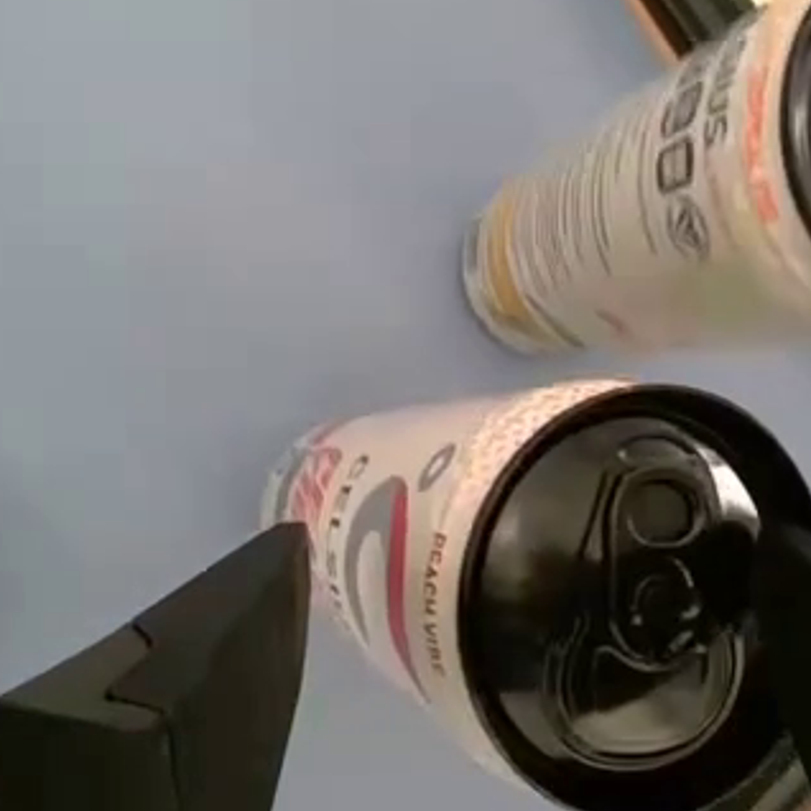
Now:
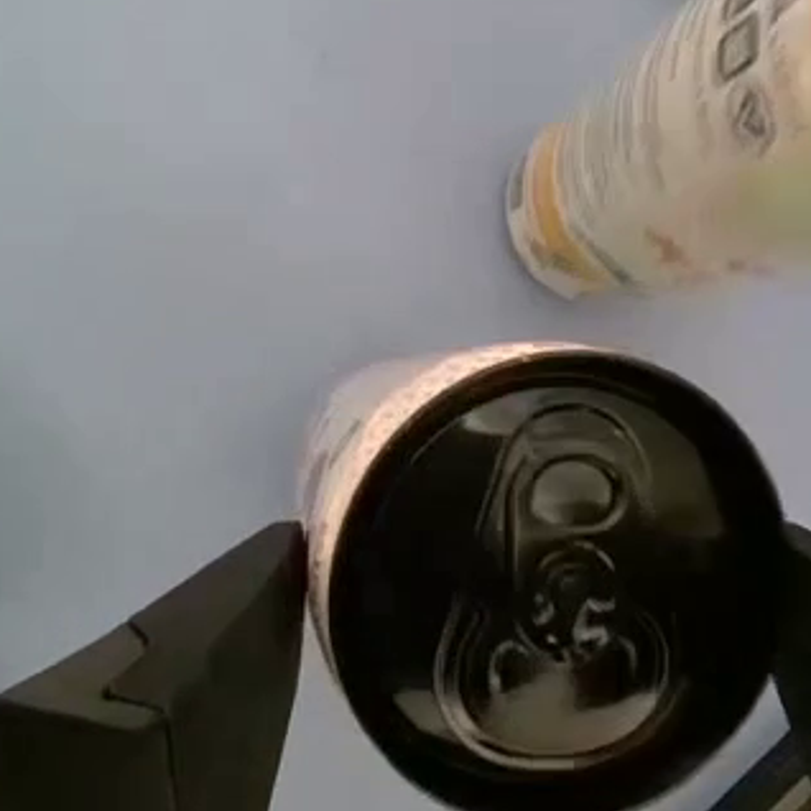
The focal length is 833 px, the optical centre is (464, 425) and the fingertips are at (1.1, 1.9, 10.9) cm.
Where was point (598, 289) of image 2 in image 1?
[552, 348]
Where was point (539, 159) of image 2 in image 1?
[492, 230]
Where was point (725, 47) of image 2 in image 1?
[664, 162]
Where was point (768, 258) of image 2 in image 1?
[707, 342]
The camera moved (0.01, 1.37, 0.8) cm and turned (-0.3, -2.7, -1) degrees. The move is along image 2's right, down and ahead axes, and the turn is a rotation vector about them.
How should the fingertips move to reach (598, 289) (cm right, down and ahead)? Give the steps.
Same point in image 1: (552, 348)
Lens distortion: small
Corrected for the turn = (552, 348) rotated by (0.3, 2.7, 1) degrees = (593, 345)
Shift in y = 345 − 289 = 56 px
Pixels from centre = 345 − 425 = -80 px
Depth = (focal length × move down − pixels from centre × move ahead) ÷ shift = (833 × 1.37 − (-80) × 0.8) ÷ 56 = (1141.21 − (-64)) ÷ 56 = 1205.21 ÷ 56 = 21.5 cm
Right of the camera = (x − centre x) × depth ÷ focal length = (598 − 464) × 21.5 ÷ 833 = 3.5 cm
Down from the camera = (y − centre y) × depth ÷ focal length = (289 − 425) × 21.5 ÷ 833 = -3.5 cm
From the fingertips = (right, down, depth) − fingertips = (3.5, -3.5, 21.5) − (1.1, 1.9, 10.9) = (2.4, -5.4, 10.6) cm
Between the fingers? no
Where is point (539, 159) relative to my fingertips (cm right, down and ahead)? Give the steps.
Same point in image 1: (492, 230)
Lens distortion: small
Corrected for the turn = (492, 230) rotated by (0.3, 2.7, 1) degrees = (535, 226)
Shift in y = 226 − 159 = 67 px
Pixels from centre = 226 − 425 = -199 px
Depth = (focal length × move down − pixels from centre × move ahead) ÷ shift = (833 × 1.37 − (-199) × 0.8) ÷ 67 = (1141.21 − (-159.2)) ÷ 67 = 1300.41 ÷ 67 = 19.4 cm
Right of the camera = (x − centre x) × depth ÷ focal length = (539 − 464) × 19.4 ÷ 833 = 1.7 cm
Down from the camera = (y − centre y) × depth ÷ focal length = (159 − 425) × 19.4 ÷ 833 = -6.2 cm
From the fingertips = (right, down, depth) − fingertips = (1.7, -6.2, 19.4) − (1.1, 1.9, 10.9) = (0.6, -8.1, 8.5) cm
Between the fingers? no
